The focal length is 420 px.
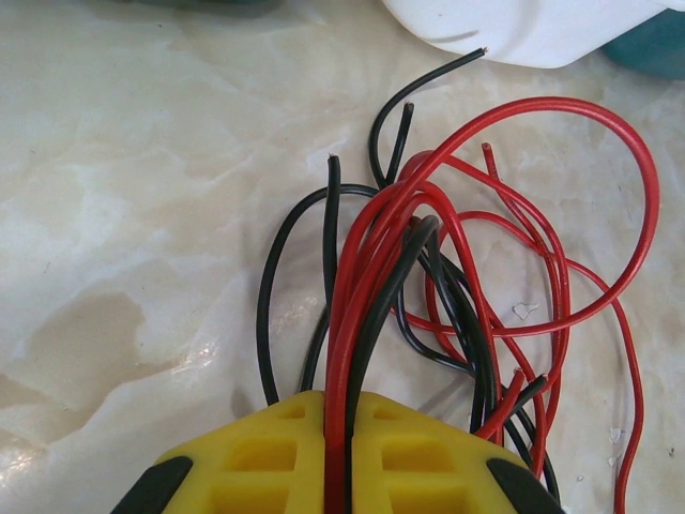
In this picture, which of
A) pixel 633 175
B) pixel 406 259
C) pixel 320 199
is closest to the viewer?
pixel 406 259

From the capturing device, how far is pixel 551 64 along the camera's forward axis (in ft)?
0.698

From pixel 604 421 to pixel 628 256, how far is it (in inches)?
3.64

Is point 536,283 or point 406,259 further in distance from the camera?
point 536,283

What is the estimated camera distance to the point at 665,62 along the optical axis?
0.843 feet

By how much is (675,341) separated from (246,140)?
245 mm

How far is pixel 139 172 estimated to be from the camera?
0.118 m

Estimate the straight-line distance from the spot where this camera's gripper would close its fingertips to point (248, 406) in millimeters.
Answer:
34

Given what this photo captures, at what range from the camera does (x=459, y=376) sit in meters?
0.152

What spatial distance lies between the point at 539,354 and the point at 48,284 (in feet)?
0.572

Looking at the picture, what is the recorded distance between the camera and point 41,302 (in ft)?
0.329

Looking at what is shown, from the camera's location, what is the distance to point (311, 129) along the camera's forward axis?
0.488ft

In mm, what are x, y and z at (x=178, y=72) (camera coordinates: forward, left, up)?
(131, 49, 59)

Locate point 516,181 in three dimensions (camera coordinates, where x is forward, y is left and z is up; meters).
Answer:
(0.195, -0.084, 0.037)

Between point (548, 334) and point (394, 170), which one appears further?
point (548, 334)

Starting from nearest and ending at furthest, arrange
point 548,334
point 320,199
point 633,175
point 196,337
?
point 196,337 < point 320,199 < point 548,334 < point 633,175

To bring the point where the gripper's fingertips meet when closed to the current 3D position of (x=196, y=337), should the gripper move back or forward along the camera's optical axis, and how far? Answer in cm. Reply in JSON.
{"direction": "forward", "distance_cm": 2.1}

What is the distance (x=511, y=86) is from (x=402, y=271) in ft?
0.582

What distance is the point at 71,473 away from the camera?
0.311 feet

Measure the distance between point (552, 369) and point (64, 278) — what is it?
17.4cm

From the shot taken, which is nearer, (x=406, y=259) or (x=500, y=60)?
(x=406, y=259)

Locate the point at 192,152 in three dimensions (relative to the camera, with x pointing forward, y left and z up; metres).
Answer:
(0.127, 0.043, 0.033)

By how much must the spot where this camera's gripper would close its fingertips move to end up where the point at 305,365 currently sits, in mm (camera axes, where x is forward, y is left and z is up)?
(32, 10, 3)

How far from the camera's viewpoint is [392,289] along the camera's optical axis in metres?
0.078

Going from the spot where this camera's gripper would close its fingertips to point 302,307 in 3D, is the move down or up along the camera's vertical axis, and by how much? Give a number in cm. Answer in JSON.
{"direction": "up", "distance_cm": 2.0}

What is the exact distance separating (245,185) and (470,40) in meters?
0.118

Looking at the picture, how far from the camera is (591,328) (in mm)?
194
